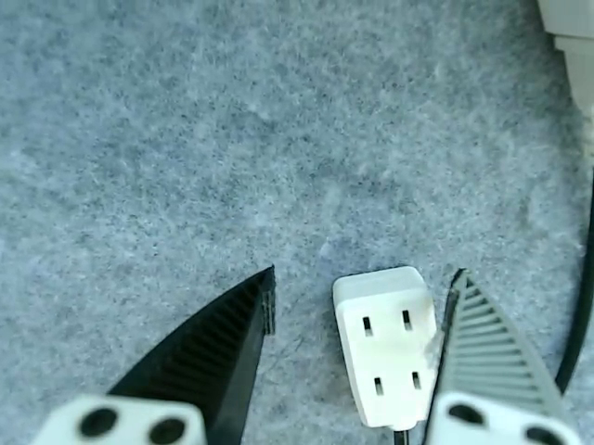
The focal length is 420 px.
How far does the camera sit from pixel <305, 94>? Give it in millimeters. 123 millimeters.
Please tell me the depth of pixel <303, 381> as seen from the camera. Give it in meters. 0.15 meters.
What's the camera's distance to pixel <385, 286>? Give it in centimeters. 13 centimeters.
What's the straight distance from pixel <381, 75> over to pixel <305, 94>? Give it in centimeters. 2 centimeters.
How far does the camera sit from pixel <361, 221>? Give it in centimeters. 14 centimeters.
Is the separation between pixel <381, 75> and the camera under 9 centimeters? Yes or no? No.
